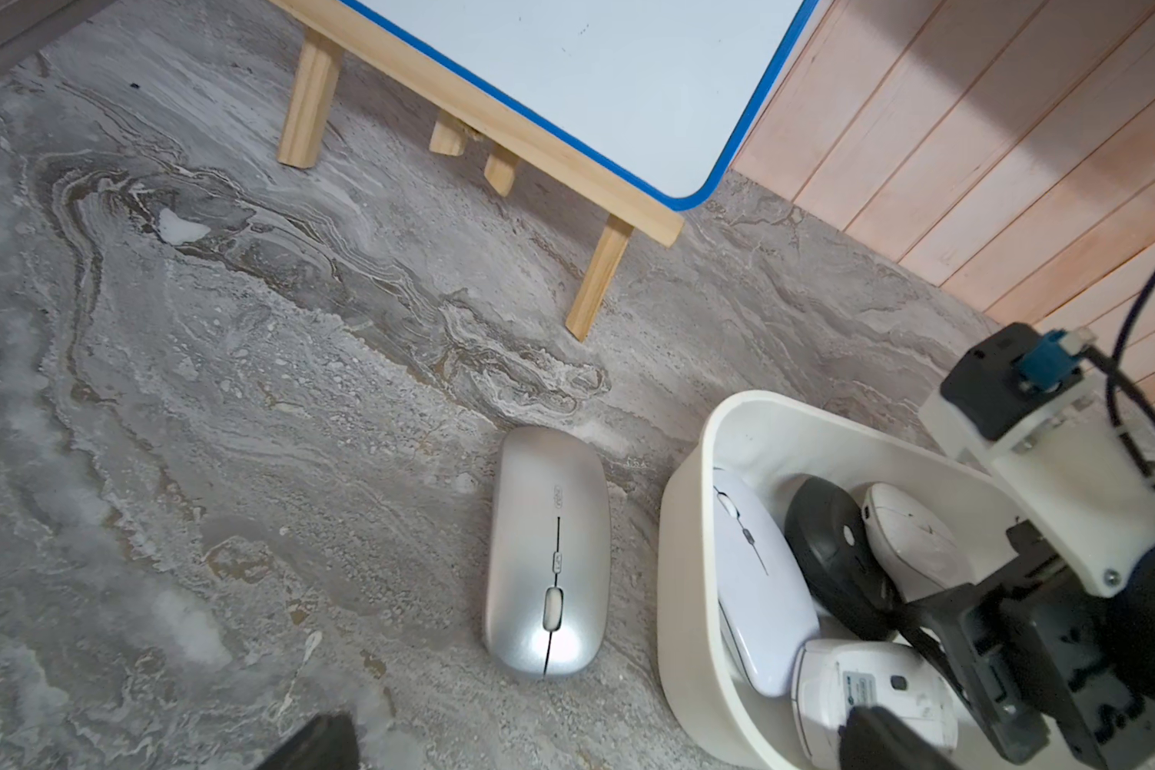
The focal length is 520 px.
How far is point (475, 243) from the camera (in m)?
0.314
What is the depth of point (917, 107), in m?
0.444
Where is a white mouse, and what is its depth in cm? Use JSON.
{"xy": [768, 615], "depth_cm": 25.0}
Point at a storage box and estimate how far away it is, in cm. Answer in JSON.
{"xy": [774, 439], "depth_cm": 28.1}
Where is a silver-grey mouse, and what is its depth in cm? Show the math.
Pixel: (553, 519)
Edge pixels: (541, 676), (559, 431)
Size in the image = √((559 - 541)² + (676 - 431)²) = 246 px
True size ≈ 10.5 cm
Depth = focal length × true size / size in the image = 520 × 10.5 / 246 = 22.2 cm
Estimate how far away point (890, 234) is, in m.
0.529
